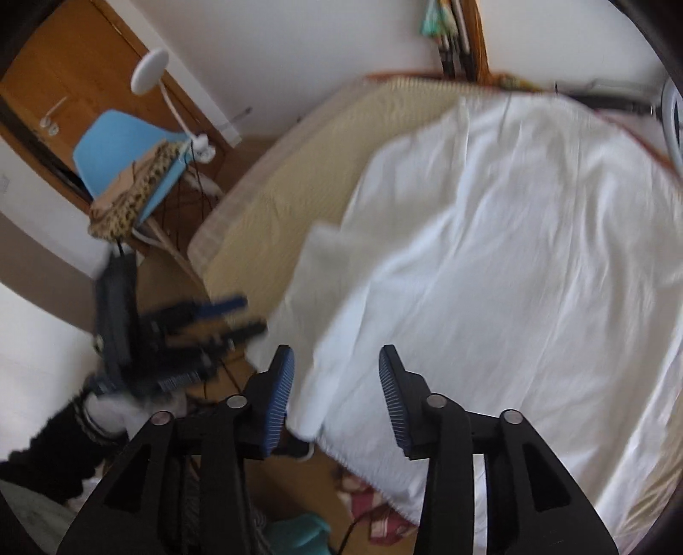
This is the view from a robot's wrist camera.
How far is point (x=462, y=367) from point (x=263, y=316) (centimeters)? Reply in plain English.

Around 19.7 cm, point to point.

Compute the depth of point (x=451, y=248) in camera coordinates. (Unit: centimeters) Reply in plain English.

Somewhere near 21.1 cm.

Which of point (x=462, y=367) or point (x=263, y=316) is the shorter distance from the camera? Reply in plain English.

Looks like point (x=462, y=367).

